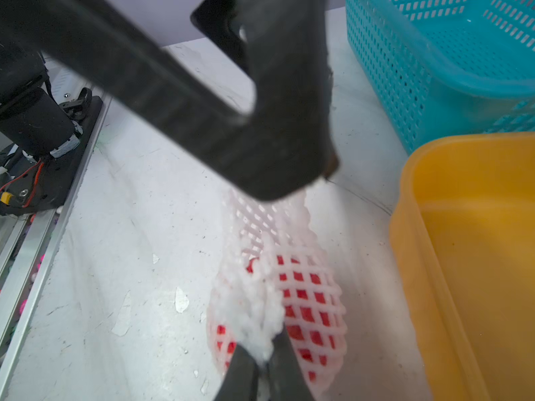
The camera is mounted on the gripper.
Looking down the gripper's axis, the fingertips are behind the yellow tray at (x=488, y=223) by 9 cm.
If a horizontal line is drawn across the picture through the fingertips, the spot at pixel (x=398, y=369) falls below it.
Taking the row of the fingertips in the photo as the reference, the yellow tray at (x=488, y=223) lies above it.
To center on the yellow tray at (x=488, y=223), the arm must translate right.
